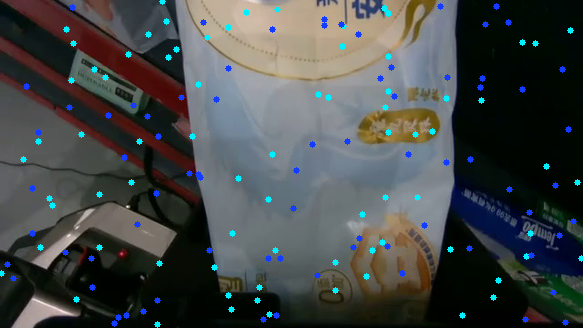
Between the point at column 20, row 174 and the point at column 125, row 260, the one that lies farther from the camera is the point at column 20, row 174.
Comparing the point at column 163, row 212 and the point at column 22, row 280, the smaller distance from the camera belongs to the point at column 22, row 280.
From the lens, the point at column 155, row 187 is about 116.4 centimeters away.
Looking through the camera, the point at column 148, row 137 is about 73.7 centimeters away.
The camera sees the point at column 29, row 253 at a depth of 88.1 centimeters.
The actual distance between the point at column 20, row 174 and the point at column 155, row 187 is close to 51.8 centimeters.
